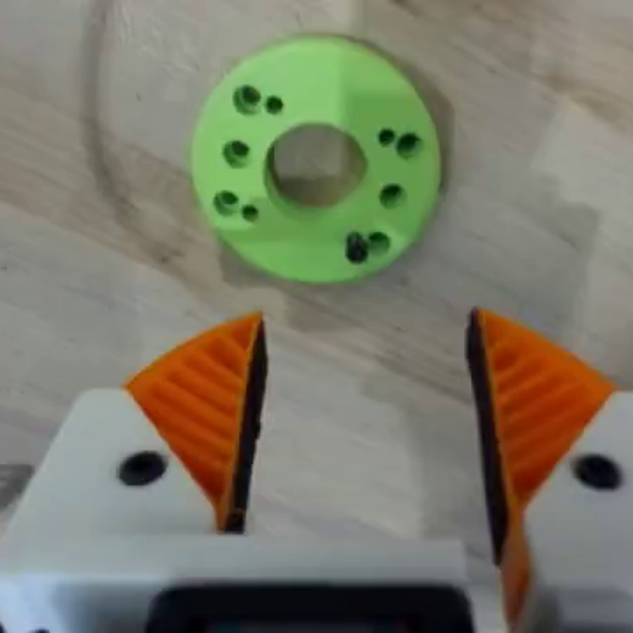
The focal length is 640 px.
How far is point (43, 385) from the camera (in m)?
0.298
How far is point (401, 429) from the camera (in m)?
0.316
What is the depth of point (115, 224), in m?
0.258
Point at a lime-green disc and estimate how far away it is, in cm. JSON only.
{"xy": [312, 81], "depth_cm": 21.4}
